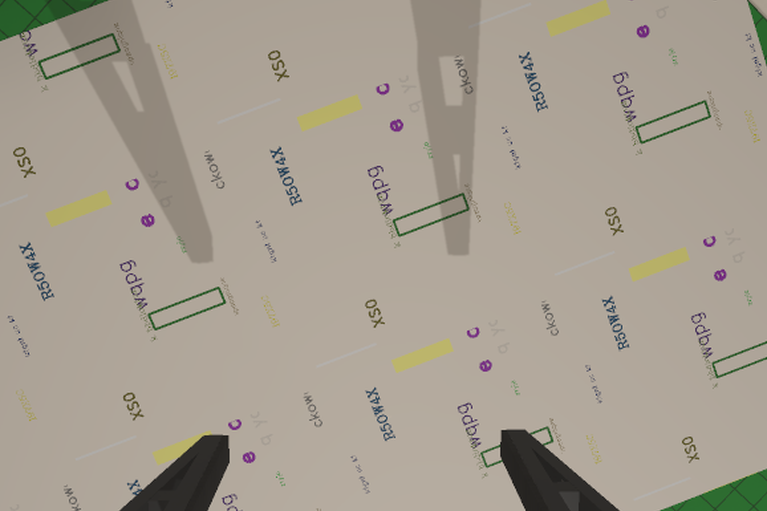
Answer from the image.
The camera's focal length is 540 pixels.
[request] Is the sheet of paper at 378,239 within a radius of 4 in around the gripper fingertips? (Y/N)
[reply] Y
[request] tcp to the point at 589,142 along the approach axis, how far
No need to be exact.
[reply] 0.04 m
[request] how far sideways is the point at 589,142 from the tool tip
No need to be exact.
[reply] 0.07 m to the right
